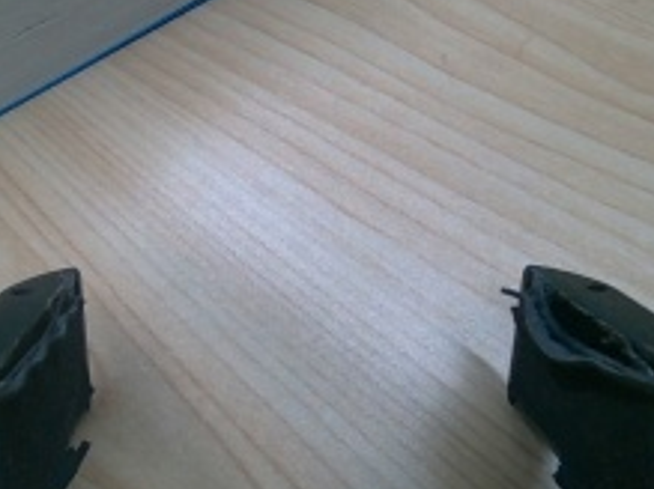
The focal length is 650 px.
Does the spot at pixel <58, 132> lie farther from the camera than the spot at pixel <76, 281>? Yep.
Does the spot at pixel <264, 284> lie farther from the camera than the spot at pixel <49, 469>? Yep.
depth from camera for the spot at pixel <123, 251>
(Unit: centimeters) 11 centimeters.
Need depth of the spot at pixel <40, 132> from the camera. (Unit: centimeters) 13 centimeters.
How far away from the viewer does the spot at pixel <428, 210> sit in centimeters? 13 centimeters.
